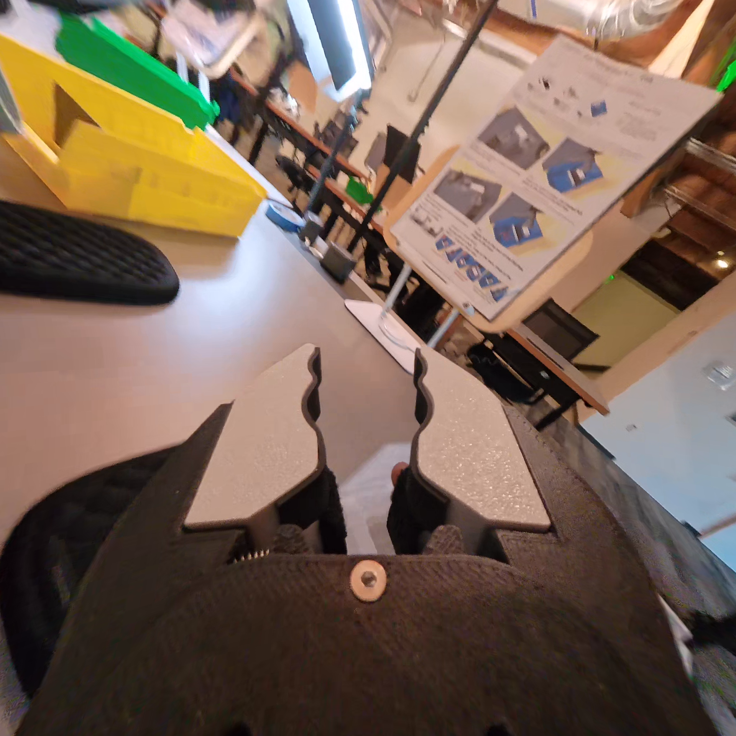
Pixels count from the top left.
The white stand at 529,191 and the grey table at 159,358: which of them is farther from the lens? I'd go with the white stand.
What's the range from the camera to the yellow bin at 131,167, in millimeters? I'd estimate 375 millimeters.
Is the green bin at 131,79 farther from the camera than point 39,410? Yep.
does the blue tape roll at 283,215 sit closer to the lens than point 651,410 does Yep.
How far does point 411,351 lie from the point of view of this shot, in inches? Roughly 26.8 inches from the viewpoint.
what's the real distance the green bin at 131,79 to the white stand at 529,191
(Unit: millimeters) I'd say 889 millimeters.
